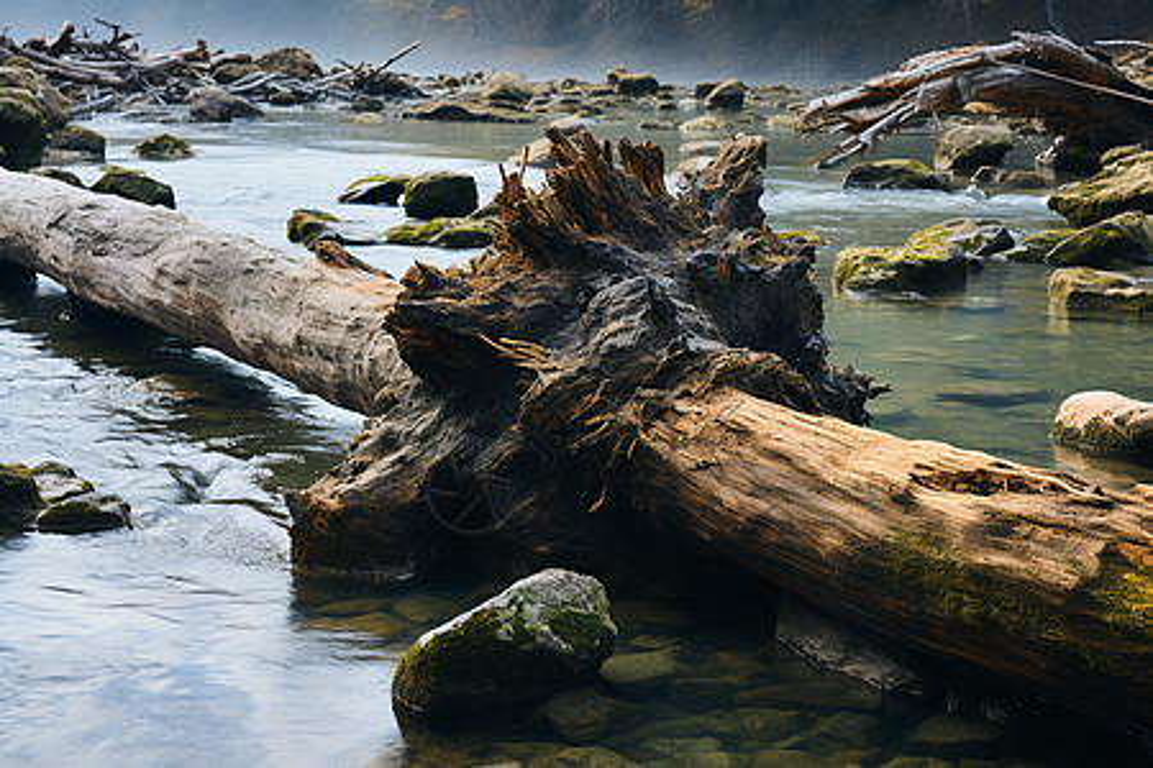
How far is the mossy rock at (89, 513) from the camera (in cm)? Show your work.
Edges: (35, 519), (130, 509)
Actual size: about 33.4 cm
Apparent size = sqrt((130 - 35)^2 + (519 - 509)^2) = 96 px
Focal length: about 1220 px
Distance = focal length * actual size / apparent size = 1220 * 33.4 / 96 = 424.5 cm
